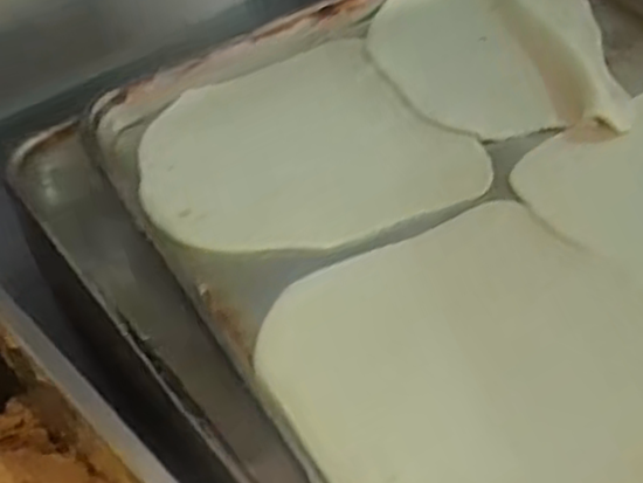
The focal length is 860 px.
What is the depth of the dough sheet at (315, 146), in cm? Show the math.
Edge pixels: (174, 236), (469, 135)
Real span ≈ 19.8 cm
Span in the image = √((469 − 174)² + (236 − 135)²) = 312 px
Depth = focal length × real span ÷ span in the image = 860 × 19.8 ÷ 312 = 54.6 cm
